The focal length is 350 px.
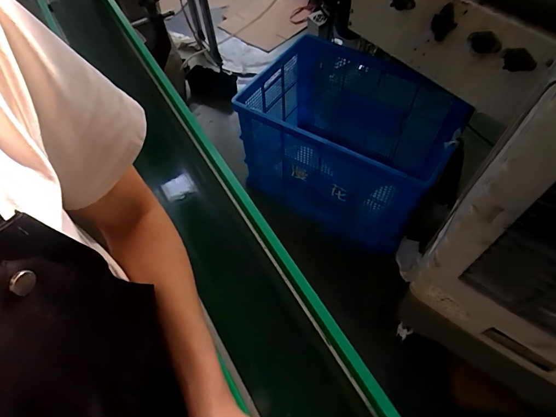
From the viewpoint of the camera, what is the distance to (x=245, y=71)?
2.061 m

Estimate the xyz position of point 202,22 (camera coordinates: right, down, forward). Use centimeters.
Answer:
(-40.4, -99.3, 185.7)

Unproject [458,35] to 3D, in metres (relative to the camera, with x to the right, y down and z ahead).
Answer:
(0.524, -0.502, 1.013)

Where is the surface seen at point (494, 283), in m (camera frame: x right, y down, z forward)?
(0.477, 0.164, 0.766)

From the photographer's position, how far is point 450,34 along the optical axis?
1033 millimetres

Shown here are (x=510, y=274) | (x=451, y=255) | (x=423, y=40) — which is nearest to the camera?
(x=510, y=274)

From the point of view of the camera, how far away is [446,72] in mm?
1161

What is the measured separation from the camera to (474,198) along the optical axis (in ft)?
2.314

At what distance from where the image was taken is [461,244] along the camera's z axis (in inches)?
30.30

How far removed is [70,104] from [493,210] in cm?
69.3

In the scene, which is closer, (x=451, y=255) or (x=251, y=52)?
(x=451, y=255)

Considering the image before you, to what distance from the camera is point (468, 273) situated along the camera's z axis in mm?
805

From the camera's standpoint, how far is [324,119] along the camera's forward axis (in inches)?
73.77

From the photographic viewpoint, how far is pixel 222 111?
1.971 meters

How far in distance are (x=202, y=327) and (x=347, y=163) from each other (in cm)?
96.3

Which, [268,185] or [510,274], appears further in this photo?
[268,185]

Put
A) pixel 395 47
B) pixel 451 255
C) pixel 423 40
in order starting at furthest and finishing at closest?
pixel 395 47 → pixel 423 40 → pixel 451 255

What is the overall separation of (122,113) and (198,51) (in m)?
1.984

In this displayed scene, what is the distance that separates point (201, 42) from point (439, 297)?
5.909 feet

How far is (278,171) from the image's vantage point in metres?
1.441

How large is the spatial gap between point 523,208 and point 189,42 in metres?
2.060

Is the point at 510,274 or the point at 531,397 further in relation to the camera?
the point at 531,397

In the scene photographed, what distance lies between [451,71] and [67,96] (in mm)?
1216
